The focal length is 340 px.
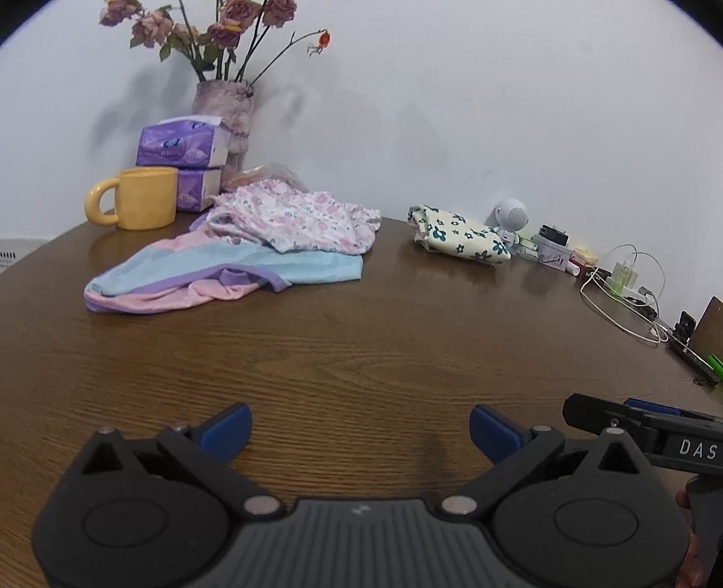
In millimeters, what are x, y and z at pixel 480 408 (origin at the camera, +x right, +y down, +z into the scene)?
(49, 33, 135)

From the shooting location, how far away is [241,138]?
21.54 inches

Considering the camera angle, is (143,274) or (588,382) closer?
(143,274)

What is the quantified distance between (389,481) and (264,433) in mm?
67

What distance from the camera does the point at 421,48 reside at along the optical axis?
0.546 m

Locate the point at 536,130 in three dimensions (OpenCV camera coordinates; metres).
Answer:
(0.427, -0.495, 0.657)

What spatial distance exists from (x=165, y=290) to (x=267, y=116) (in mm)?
554

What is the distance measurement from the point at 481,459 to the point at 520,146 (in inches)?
31.20

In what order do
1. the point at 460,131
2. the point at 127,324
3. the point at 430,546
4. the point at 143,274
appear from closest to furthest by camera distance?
the point at 430,546
the point at 127,324
the point at 143,274
the point at 460,131

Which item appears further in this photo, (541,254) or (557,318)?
(541,254)

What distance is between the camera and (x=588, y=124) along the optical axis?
0.639 metres

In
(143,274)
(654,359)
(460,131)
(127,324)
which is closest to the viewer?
(127,324)

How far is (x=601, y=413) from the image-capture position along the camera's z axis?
145 mm

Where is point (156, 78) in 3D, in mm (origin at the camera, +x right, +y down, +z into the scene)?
(-473, -569, 493)

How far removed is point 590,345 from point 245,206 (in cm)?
48.1

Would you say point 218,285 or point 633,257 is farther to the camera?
point 633,257

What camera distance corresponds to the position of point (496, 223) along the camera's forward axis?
779 millimetres

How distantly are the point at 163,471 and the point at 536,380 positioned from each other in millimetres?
280

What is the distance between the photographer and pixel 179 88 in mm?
518

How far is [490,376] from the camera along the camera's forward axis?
0.841 feet

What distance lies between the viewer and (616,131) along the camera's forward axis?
25.30 inches

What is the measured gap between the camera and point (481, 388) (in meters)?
0.239

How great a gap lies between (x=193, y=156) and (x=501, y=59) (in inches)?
27.87
